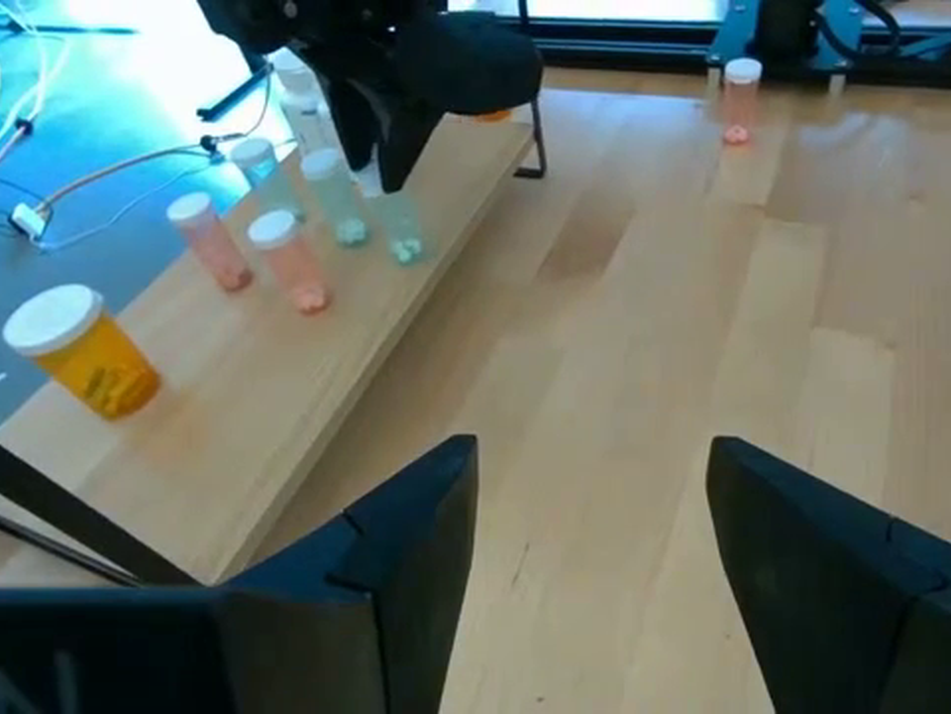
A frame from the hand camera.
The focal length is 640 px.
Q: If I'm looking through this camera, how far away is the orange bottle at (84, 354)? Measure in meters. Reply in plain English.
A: The orange bottle at (84, 354) lies at roughly 0.335 m from the camera.
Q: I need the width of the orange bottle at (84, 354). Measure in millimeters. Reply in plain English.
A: The real width of the orange bottle at (84, 354) is roughly 43 mm.
